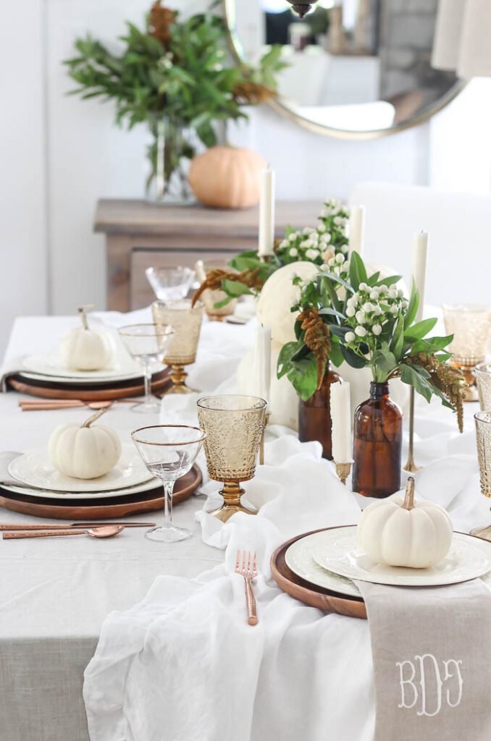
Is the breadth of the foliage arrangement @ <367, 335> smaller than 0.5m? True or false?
True
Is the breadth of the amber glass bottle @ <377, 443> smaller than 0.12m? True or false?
True
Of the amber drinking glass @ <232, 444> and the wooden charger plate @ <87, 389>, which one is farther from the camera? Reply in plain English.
The wooden charger plate is farther.
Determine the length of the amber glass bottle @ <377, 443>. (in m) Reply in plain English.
0.17m.
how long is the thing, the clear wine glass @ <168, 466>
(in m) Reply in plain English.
It comes to about 0.16m.
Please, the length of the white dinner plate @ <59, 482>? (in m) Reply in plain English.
I'd say 0.22m.
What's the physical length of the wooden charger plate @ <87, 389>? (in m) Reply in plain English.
0.30m or so.
